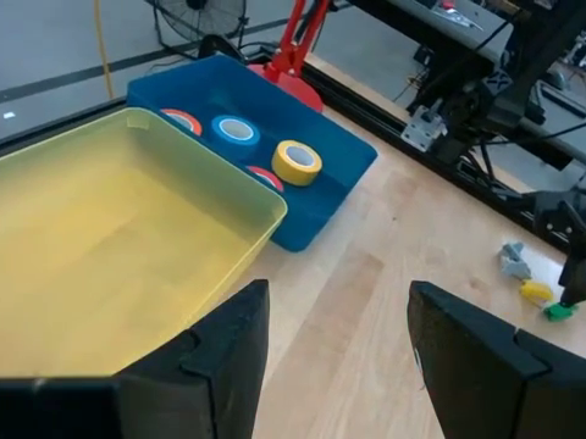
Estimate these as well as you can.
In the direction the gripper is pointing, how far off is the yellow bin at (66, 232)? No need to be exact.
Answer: Approximately 22 cm.
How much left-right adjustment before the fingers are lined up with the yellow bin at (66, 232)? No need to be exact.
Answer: I'd say 21 cm to the left.
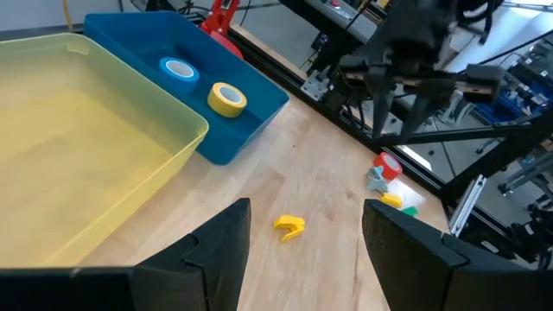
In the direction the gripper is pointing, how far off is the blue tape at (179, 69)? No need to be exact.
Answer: Approximately 36 cm.
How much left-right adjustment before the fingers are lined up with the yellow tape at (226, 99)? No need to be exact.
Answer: I'd say 9 cm to the left.
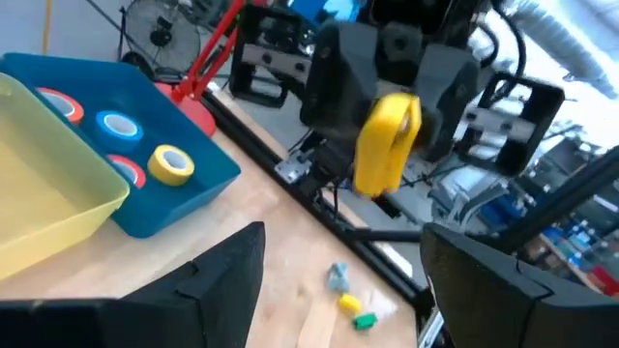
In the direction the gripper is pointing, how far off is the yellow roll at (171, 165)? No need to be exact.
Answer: Approximately 33 cm.
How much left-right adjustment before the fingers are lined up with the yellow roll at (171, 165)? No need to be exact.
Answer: I'd say 21 cm to the left.
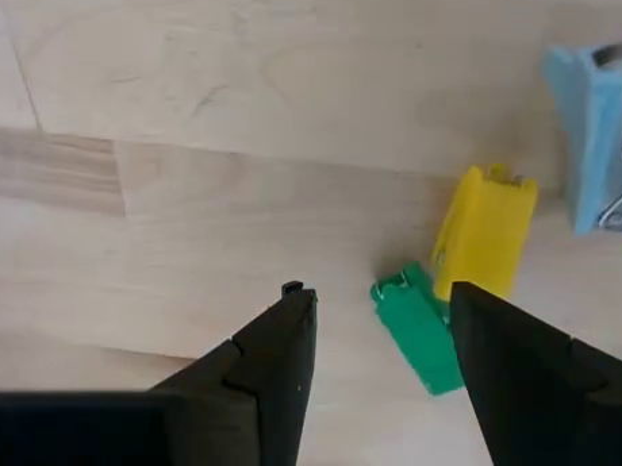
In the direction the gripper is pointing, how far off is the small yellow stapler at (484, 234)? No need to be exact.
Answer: Approximately 1 cm.
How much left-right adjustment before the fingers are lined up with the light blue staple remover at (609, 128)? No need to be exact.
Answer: I'd say 5 cm to the right.
